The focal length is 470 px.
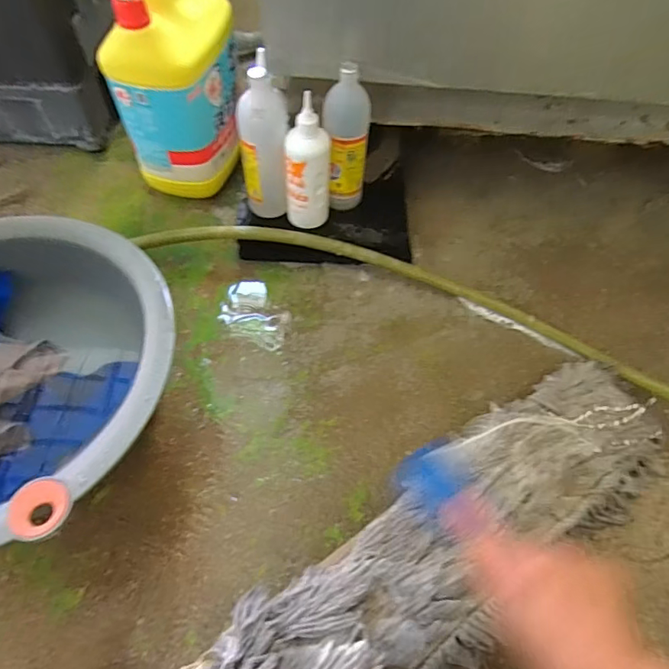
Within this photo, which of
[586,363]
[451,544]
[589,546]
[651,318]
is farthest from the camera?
[651,318]

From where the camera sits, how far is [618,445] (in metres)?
0.520

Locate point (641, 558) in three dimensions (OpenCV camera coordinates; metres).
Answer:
(0.331, 0.242, 0.508)

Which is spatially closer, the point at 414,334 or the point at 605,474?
the point at 605,474

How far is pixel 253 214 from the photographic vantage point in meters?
0.694

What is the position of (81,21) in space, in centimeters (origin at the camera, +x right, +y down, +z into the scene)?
(-36.8, -45.6, 68.5)

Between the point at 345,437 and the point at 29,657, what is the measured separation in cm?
37.0

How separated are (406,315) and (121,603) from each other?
46.9 centimetres

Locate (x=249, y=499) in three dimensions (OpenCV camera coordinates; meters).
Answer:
(-0.096, 0.185, 0.530)

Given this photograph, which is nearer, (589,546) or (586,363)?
(589,546)

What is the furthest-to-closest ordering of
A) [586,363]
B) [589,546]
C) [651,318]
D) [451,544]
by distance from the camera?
1. [651,318]
2. [586,363]
3. [589,546]
4. [451,544]

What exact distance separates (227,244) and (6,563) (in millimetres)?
466

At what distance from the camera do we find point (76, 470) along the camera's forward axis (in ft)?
1.338

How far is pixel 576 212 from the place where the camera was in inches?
30.19

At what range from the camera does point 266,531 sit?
515mm

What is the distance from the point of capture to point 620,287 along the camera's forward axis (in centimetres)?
69.3

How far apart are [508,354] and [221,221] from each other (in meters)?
0.467

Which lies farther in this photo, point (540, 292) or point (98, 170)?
point (98, 170)

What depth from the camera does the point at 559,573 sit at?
0.327m

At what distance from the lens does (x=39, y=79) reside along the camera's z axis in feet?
2.250

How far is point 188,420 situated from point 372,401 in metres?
0.228

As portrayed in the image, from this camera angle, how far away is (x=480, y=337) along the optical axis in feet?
2.112

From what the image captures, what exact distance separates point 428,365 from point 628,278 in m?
0.345
